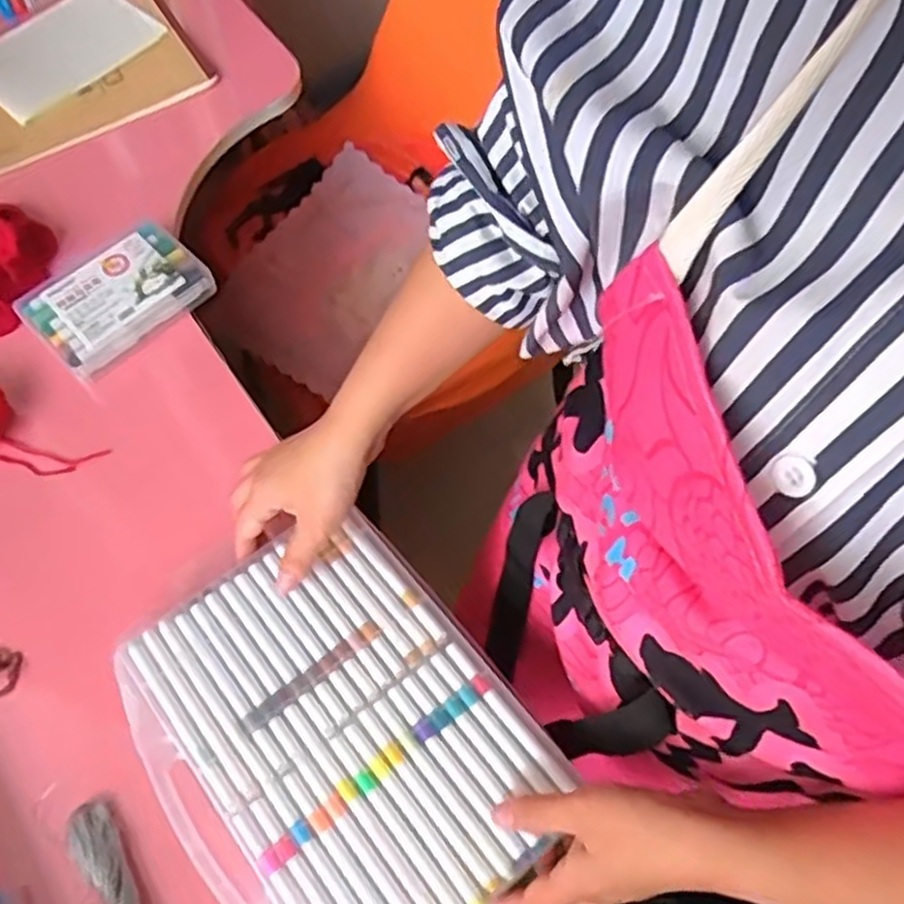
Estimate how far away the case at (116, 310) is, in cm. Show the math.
Edges: (48, 345), (192, 254)
Physical size ≈ 14.9 cm
Size in pixels = √((192 − 48)² + (345 − 254)²) = 170 px
Focal length ≈ 770 px
Depth = focal length × physical size / size in pixels = 770 × 14.9 / 170 = 67.5 cm
